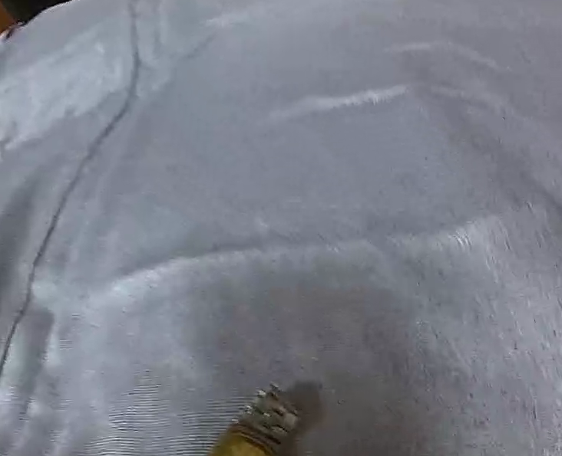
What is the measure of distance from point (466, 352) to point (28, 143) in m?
0.489

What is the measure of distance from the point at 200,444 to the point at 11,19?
923 mm

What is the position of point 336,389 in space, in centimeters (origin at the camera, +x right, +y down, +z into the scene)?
(2.0, 5.5, 15.7)

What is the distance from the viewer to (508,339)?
0.148m

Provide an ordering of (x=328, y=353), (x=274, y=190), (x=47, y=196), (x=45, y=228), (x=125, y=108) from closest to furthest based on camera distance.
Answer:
(x=328, y=353)
(x=274, y=190)
(x=45, y=228)
(x=47, y=196)
(x=125, y=108)

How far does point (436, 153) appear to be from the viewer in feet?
0.727

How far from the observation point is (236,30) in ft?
1.447

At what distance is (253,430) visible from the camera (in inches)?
5.65

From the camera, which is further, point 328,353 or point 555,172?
point 555,172

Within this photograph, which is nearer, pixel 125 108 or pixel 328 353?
pixel 328 353

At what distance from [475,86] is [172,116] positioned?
0.219 m

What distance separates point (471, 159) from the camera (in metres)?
0.212

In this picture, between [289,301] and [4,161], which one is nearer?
[289,301]

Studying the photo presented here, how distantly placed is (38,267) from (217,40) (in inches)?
11.12

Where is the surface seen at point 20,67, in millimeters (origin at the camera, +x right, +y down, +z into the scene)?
(-306, -224, 508)

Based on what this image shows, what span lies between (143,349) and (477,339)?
145mm

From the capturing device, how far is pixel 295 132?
0.274 metres

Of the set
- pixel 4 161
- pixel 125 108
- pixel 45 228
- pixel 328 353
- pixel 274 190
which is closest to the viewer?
pixel 328 353

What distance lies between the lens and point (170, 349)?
19.8cm

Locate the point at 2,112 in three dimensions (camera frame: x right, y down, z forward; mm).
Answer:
(-331, -167, 508)

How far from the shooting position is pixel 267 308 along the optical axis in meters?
0.193

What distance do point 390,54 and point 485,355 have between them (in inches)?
8.78

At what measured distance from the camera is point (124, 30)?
1.516ft
